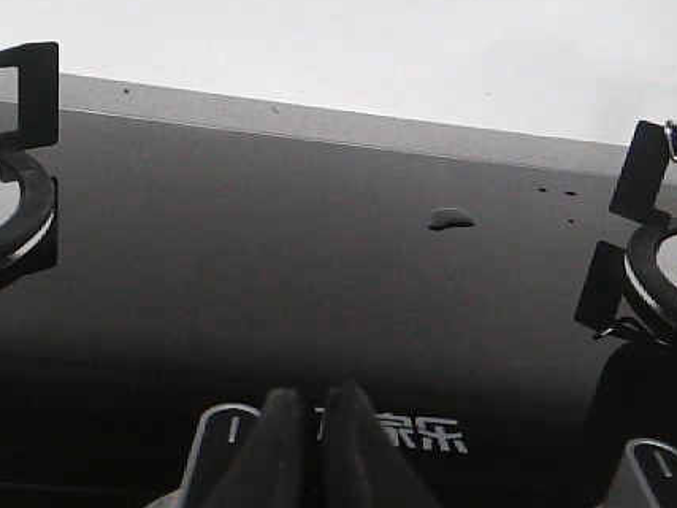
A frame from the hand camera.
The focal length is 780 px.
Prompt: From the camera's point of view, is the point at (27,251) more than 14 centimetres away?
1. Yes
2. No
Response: 1.

